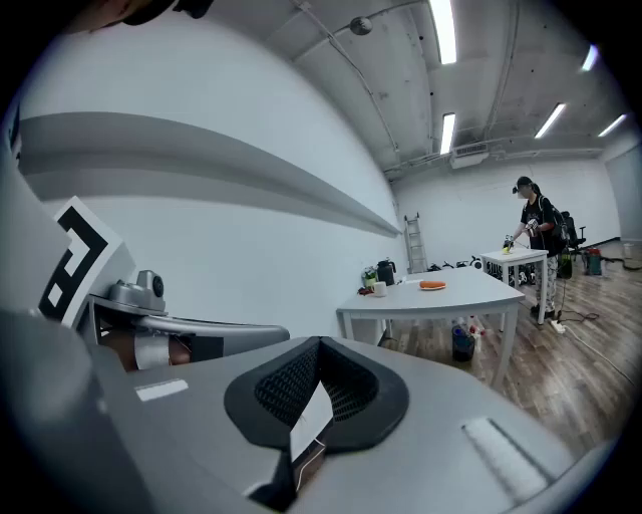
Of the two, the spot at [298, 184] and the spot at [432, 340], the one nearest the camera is the spot at [298, 184].
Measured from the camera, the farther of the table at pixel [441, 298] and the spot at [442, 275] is the spot at [442, 275].
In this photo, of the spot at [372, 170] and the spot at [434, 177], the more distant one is the spot at [434, 177].
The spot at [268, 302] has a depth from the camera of 555 mm.
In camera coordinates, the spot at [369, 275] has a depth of 1286 mm.
